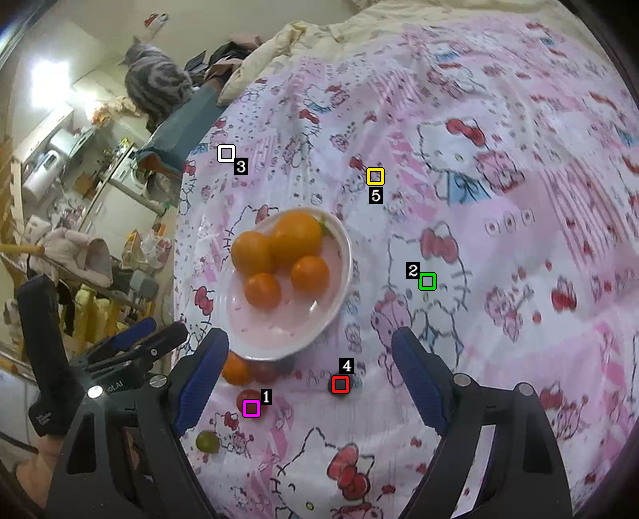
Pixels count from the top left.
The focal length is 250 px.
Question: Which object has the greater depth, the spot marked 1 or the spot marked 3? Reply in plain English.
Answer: the spot marked 3

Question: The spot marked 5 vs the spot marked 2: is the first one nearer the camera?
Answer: No

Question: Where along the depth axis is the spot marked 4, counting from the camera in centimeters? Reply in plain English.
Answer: Somewhere near 20.8 centimetres.

